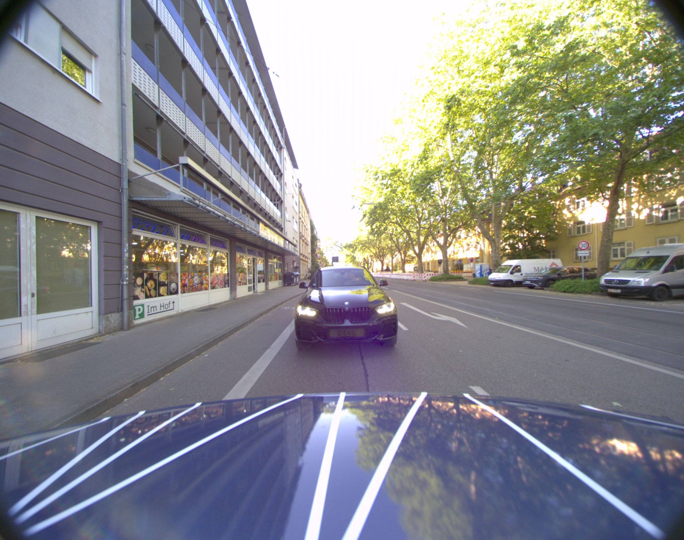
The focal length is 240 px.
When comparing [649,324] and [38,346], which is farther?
[649,324]

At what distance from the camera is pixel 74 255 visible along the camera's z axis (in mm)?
4774

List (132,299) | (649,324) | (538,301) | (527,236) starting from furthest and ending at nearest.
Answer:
(527,236)
(538,301)
(649,324)
(132,299)

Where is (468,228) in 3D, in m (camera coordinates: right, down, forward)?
(20.99, -7.48, 40.42)

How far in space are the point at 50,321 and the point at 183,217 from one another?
12.2 feet

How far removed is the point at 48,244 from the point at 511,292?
21.2 meters

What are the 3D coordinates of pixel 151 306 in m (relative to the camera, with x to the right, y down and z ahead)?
(-5.39, 0.95, 6.75)

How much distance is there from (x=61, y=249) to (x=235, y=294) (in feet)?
25.9

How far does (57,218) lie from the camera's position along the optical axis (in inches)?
171

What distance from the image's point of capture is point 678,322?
6.83 m

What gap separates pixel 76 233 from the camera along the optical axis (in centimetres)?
483

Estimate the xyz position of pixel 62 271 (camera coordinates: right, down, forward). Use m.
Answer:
(-5.36, -0.03, 4.59)

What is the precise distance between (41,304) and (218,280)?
6.49 meters

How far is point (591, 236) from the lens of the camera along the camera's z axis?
85.2 feet

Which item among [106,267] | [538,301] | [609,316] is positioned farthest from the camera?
[538,301]

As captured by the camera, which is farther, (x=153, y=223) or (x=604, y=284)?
(x=604, y=284)

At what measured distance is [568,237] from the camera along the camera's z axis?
28589 millimetres

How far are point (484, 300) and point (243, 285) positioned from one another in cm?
1292

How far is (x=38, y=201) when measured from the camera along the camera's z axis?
408 centimetres

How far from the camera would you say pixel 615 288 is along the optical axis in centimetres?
1166

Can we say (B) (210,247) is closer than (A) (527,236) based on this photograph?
Yes

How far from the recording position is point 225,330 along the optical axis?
6578 millimetres

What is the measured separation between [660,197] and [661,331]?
2519 centimetres
